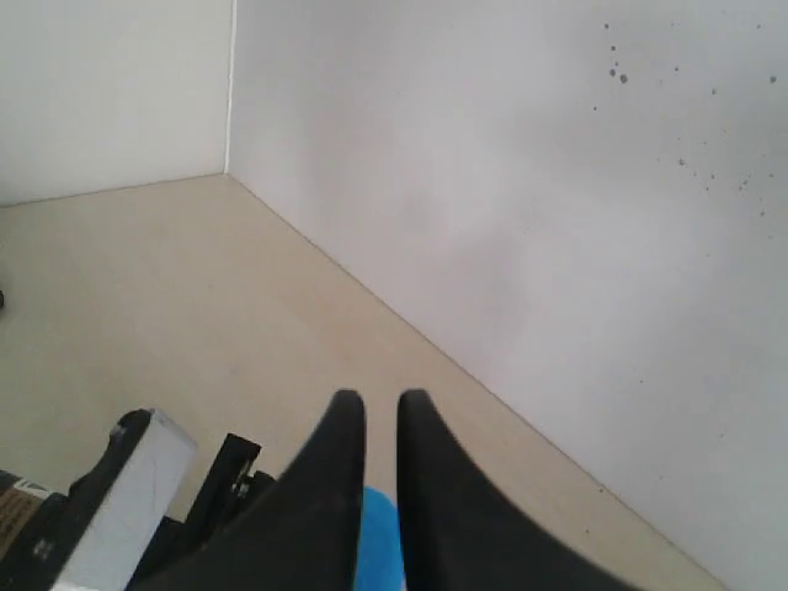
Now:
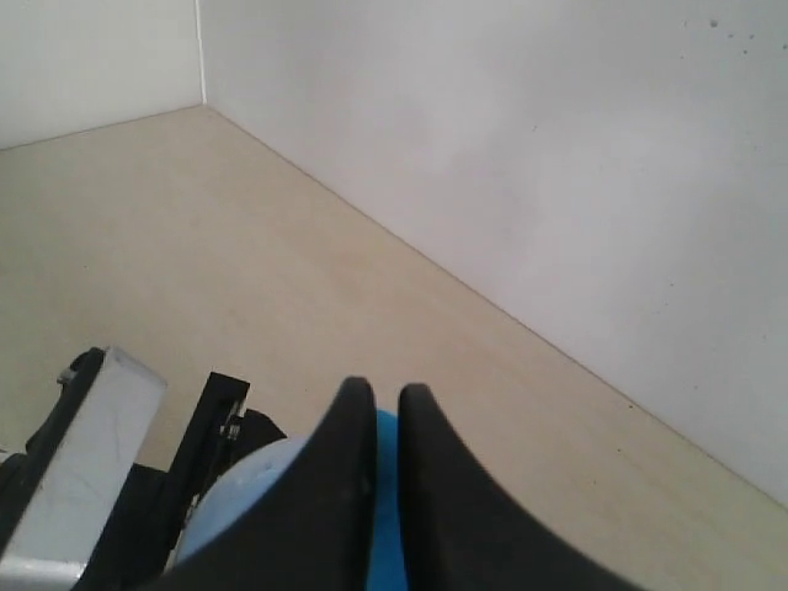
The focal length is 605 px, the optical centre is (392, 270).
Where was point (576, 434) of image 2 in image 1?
hidden
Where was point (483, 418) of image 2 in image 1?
hidden
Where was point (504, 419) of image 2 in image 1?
hidden
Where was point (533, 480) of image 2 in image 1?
out of view
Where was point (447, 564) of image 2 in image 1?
on the gripper
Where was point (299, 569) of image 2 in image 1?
on the gripper
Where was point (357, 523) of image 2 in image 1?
on the gripper
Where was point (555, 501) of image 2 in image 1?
out of view
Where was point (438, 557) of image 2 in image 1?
on the gripper
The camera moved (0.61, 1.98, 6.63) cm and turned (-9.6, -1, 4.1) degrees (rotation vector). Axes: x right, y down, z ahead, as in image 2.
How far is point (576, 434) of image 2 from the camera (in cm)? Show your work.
Match in image 1: hidden, so can't triangulate
Depth ≈ 41.3 cm
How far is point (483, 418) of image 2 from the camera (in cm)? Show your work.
Match in image 1: hidden, so can't triangulate
Depth ≈ 41.5 cm
